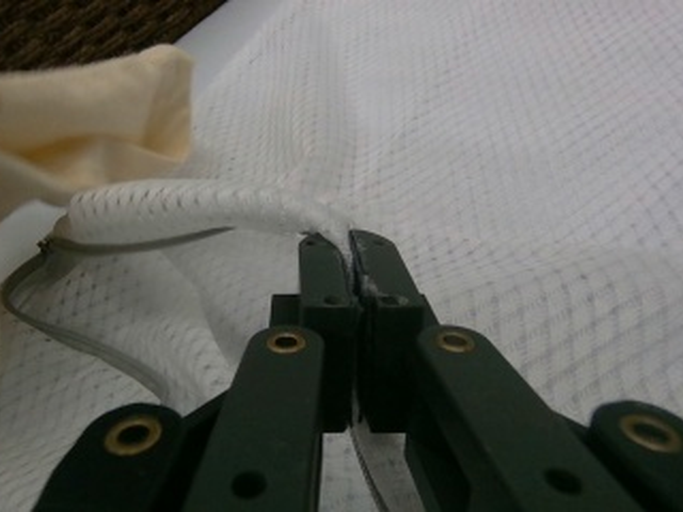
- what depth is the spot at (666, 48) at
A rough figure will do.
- Roughly 21 cm.
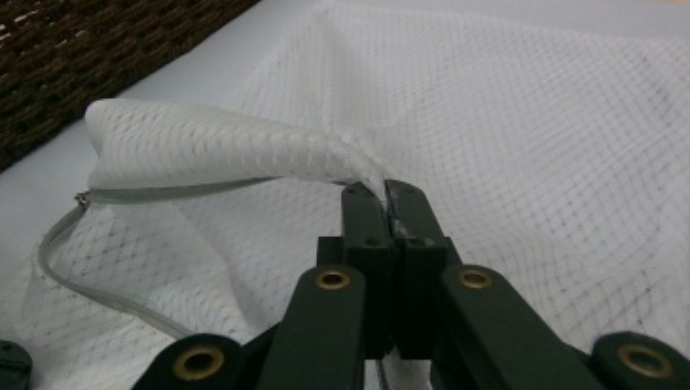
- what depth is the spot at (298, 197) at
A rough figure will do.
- Roughly 17 cm.
